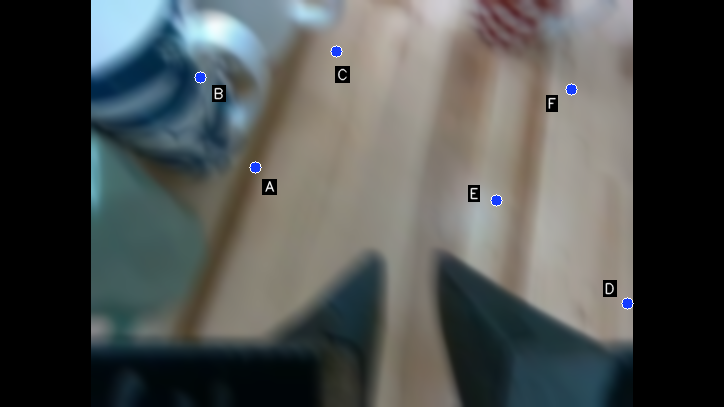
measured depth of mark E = 10 inches
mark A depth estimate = 12 inches
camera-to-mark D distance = 9 inches
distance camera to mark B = 7 inches
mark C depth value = 13 inches
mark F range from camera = 11 inches
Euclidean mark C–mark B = 7 inches
